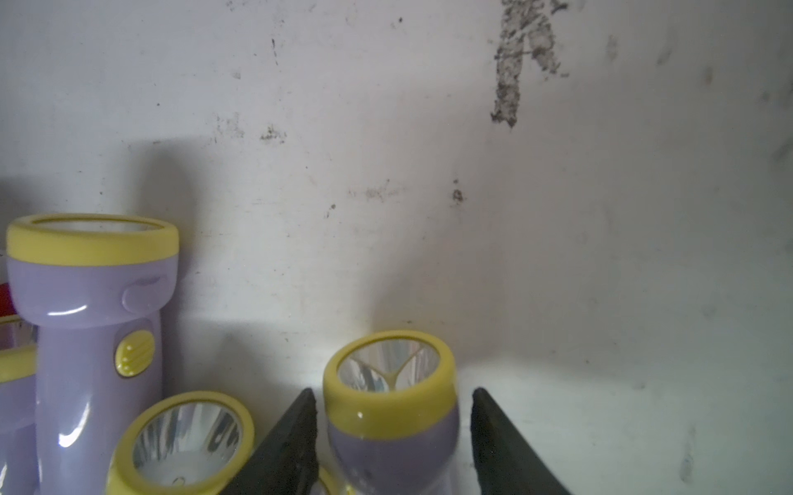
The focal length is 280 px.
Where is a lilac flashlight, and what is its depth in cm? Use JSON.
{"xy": [393, 447], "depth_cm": 7.7}
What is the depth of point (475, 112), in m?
0.11
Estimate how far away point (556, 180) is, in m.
0.11
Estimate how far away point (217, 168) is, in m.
0.13
